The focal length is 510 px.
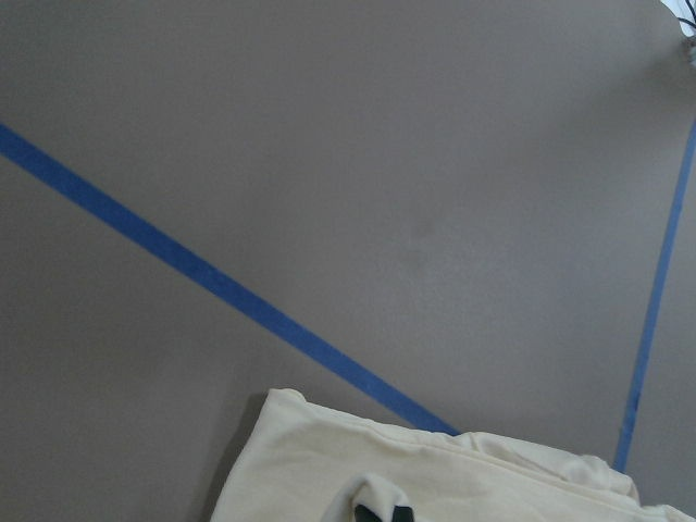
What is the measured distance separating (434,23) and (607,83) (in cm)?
15.2

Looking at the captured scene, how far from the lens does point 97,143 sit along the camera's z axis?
0.700 feet

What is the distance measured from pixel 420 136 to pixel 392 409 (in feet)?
0.496

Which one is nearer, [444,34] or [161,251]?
[161,251]

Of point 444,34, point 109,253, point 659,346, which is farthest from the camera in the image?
point 659,346

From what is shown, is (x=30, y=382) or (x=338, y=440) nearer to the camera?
(x=30, y=382)

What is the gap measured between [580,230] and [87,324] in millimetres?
288

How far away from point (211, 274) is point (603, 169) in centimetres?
28.0

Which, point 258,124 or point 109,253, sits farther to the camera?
point 258,124

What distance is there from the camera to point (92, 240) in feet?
0.669

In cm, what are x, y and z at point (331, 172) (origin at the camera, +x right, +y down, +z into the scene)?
(-0.9, -4.7, 25.9)

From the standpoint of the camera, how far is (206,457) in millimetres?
205

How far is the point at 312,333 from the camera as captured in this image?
23.4 cm

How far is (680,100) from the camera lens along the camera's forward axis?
411mm

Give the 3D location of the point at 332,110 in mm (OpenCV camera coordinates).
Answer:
(-9, -81, 267)

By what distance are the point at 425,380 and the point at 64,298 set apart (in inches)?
6.49

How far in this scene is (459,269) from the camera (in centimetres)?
27.8

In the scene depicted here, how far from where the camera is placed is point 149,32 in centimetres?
23.3

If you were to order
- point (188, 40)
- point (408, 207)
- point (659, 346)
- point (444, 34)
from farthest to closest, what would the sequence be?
point (659, 346)
point (444, 34)
point (408, 207)
point (188, 40)

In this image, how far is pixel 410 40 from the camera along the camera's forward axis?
30.1 cm

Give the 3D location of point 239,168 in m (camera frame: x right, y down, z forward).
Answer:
(-0.051, -0.045, 0.238)

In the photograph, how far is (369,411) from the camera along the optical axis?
0.236 meters

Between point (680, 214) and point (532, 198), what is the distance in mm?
148
